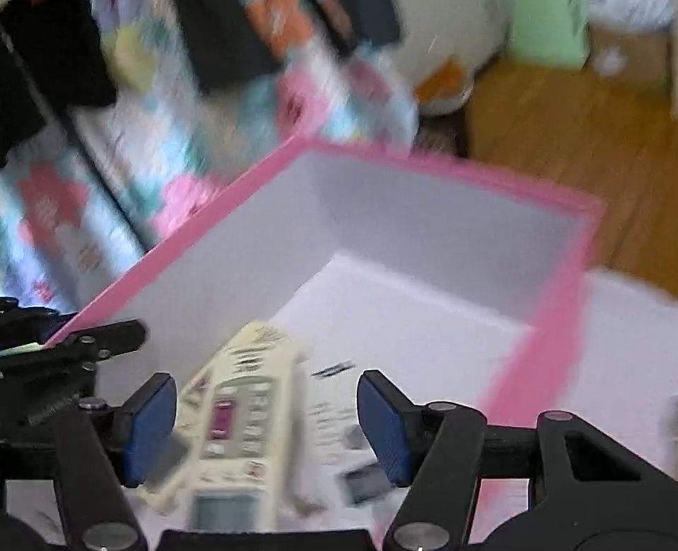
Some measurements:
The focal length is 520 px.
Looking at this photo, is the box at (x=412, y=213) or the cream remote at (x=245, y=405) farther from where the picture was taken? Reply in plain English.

The farther one is the box.

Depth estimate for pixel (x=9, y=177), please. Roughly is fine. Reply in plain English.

68 cm, roughly.

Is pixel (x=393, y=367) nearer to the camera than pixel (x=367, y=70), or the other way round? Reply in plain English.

Pixel (x=393, y=367) is closest.

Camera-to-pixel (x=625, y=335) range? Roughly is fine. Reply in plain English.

Maybe 30 cm.

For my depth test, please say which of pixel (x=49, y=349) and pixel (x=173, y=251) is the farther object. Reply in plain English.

Looks like pixel (x=173, y=251).

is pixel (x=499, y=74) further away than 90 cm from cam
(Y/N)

Y

